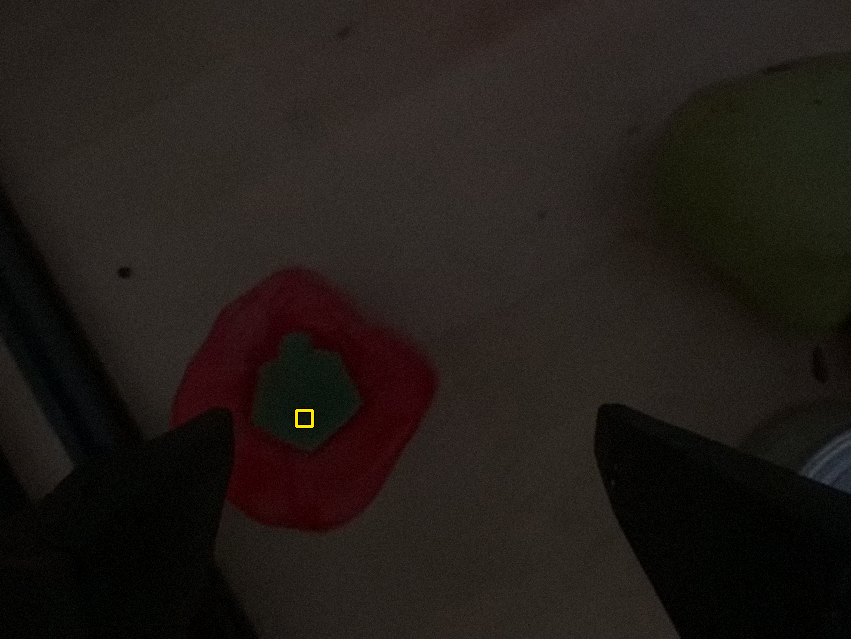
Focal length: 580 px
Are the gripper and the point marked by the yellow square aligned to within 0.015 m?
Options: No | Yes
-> No
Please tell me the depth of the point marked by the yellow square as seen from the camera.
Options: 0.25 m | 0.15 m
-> 0.15 m
